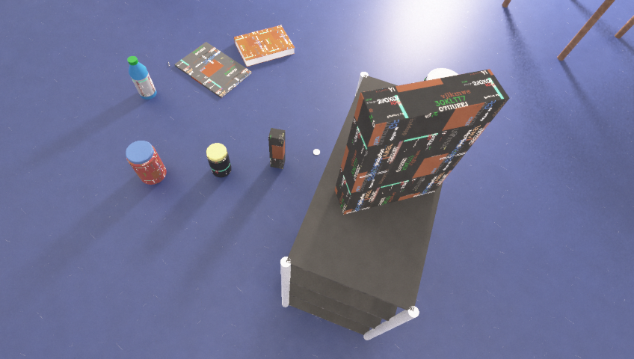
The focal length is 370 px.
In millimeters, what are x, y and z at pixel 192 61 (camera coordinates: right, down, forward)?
(-487, -461, 1447)

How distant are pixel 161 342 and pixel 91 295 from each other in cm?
24.2

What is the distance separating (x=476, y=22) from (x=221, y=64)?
1177 mm

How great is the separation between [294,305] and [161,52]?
43.64 inches

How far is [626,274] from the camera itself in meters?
1.173

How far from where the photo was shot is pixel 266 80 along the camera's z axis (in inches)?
56.84

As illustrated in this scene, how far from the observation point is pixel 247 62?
4.766 feet

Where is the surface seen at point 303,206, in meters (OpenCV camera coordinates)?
(-0.042, 0.089, 1.199)

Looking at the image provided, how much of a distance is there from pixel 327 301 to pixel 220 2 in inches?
54.26

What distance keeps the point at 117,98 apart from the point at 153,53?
0.248 meters

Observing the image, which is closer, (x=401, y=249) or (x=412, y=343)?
(x=401, y=249)

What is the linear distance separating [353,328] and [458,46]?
1.272 meters

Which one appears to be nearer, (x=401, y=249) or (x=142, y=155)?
(x=401, y=249)

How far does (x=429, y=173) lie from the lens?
2.229 feet

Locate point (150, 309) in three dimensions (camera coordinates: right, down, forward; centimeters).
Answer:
(-45.7, 35.7, 101.7)

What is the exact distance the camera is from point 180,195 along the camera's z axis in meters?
1.185

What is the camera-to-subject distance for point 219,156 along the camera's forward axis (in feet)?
3.707

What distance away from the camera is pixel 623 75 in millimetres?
1614

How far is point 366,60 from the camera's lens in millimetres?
1539

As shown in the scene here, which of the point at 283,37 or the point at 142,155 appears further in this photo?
the point at 283,37

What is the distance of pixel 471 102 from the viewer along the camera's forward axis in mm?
508

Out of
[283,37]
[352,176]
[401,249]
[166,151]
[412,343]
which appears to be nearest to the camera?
[352,176]

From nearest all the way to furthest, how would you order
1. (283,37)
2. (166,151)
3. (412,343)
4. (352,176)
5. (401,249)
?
(352,176) → (401,249) → (412,343) → (166,151) → (283,37)
